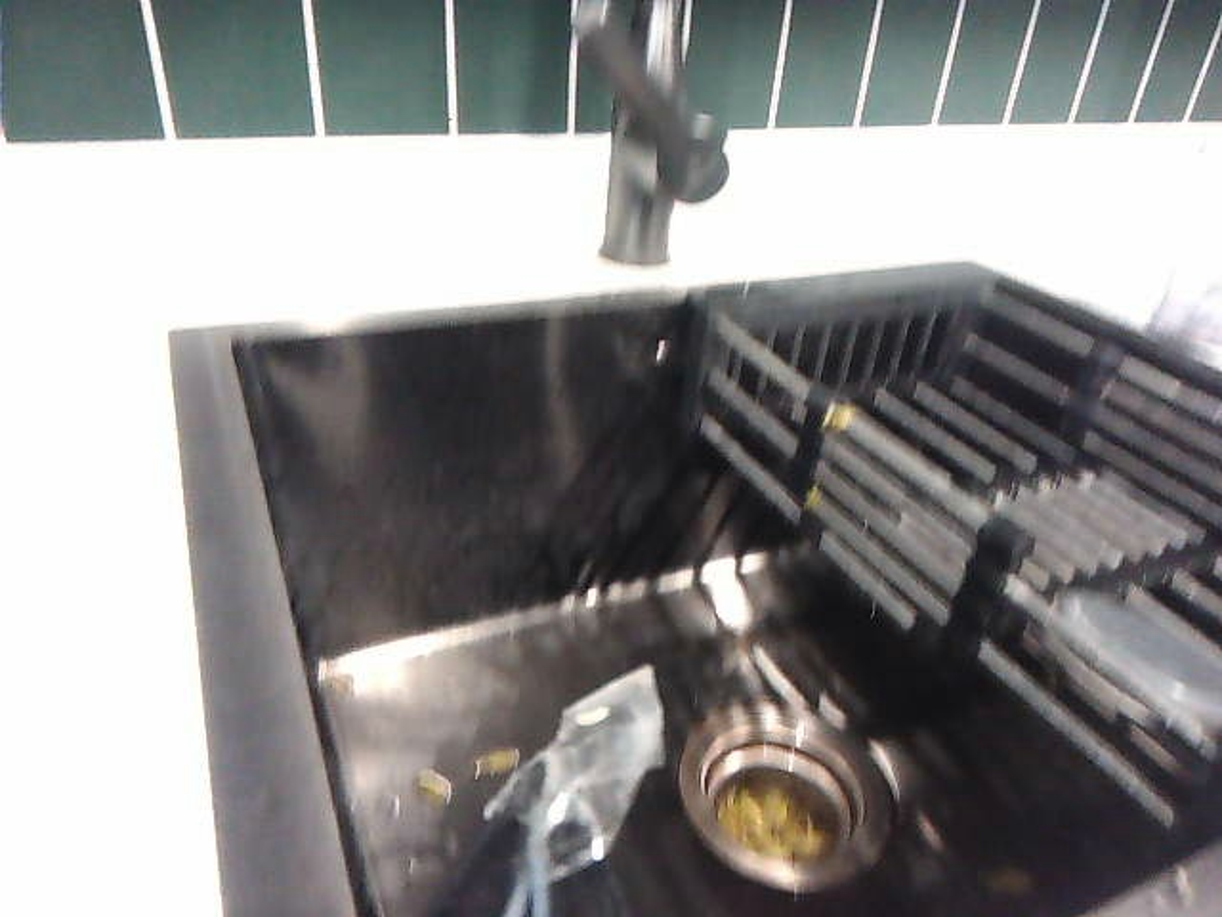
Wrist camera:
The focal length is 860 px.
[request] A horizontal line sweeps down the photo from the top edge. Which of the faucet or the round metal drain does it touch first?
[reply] the faucet
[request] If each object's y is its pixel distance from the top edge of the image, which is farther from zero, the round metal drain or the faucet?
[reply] the round metal drain
